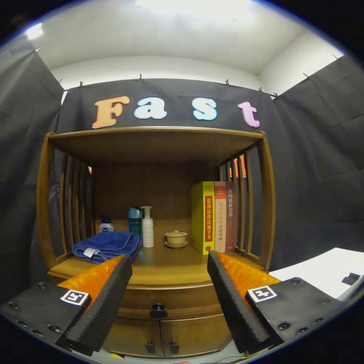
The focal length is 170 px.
i need the depth for the folded blue towel located at (106,245)
(in inches) 16.4 in
i need the depth for the saucer located at (176,247)
(in inches) 23.1 in
i need the depth for the point at (148,277)
(in inches) 13.0 in
i need the depth for the small bottle located at (106,224)
(in inches) 23.5 in
i need the depth for the drawer located at (164,303)
(in inches) 10.9 in
i need the depth for the point at (296,238)
(in inches) 41.5 in
What depth would a depth sensor at the camera report for the white pump bottle located at (147,225)? (in inches) 24.1 in
